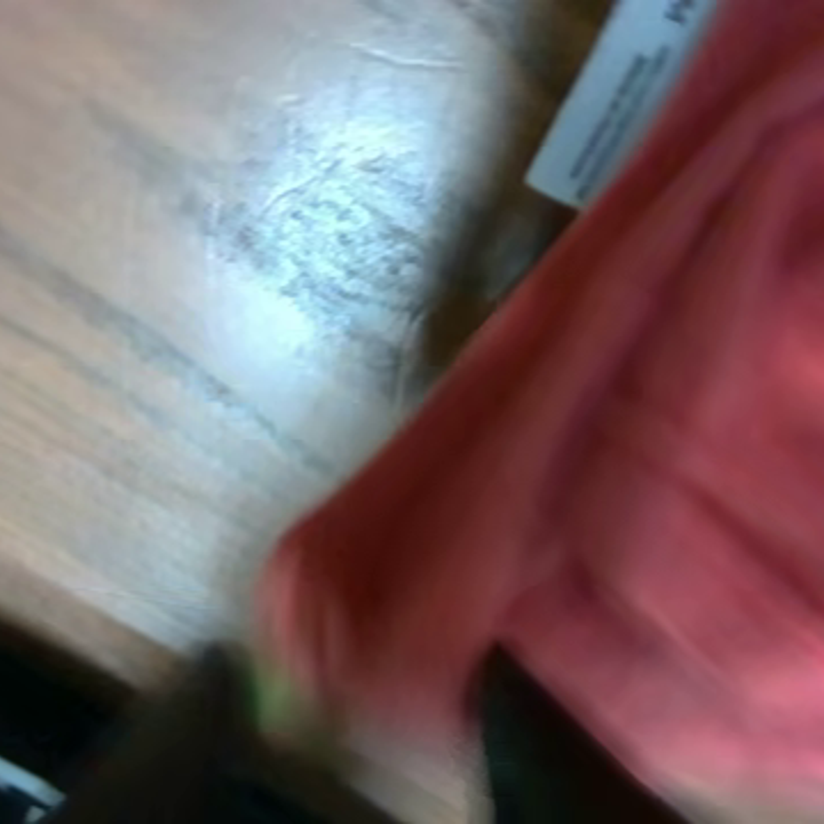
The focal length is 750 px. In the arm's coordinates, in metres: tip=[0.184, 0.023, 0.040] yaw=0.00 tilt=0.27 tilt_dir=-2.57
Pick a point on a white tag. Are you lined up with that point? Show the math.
White tag: pixel (561, 179)
Going straight down, the gripper lands at: (405, 479)
Offset right in the image: about 0.019 m
Offset up in the image: about 0.050 m
Image right, in the arm's axes = (cos(yaw), sin(yaw)) = (cos(0.00), sin(0.00)) = (1.000, 0.000)
Image up, in the arm's axes = (-sin(yaw), cos(yaw)) = (0.000, 1.000)
Move = offset right * image right + offset up * image up = 0.019 * (1.000, 0.000) + 0.050 * (0.000, 1.000) = (0.019, 0.050) m
Goal = tip + move = (0.184, 0.023) + (0.019, 0.050) = (0.203, 0.073) m
Length of the move = sqrt(0.019^2 + 0.050^2) = 0.053 m
Lined up (within 0.02 m)? 0.053 >= 0.02, so no
